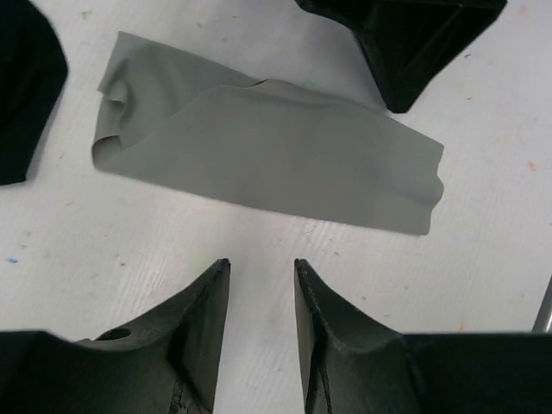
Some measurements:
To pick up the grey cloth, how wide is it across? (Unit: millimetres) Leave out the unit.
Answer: 87
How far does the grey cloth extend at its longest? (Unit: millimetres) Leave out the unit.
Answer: 236
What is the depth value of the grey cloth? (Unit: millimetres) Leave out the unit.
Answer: 217
